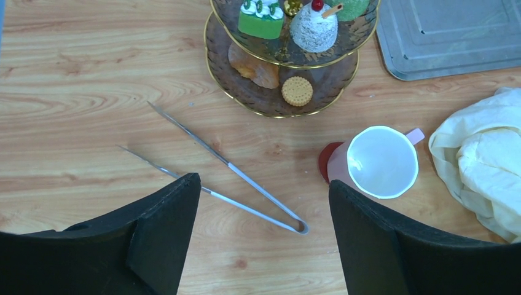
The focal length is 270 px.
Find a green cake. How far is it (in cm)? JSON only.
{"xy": [261, 15], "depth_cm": 28.1}
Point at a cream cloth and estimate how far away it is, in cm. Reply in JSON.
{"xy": [474, 142], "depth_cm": 35.1}
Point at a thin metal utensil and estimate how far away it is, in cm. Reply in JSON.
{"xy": [305, 228], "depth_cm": 38.5}
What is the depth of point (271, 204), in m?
0.390
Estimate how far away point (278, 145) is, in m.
0.408
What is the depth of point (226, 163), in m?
0.393
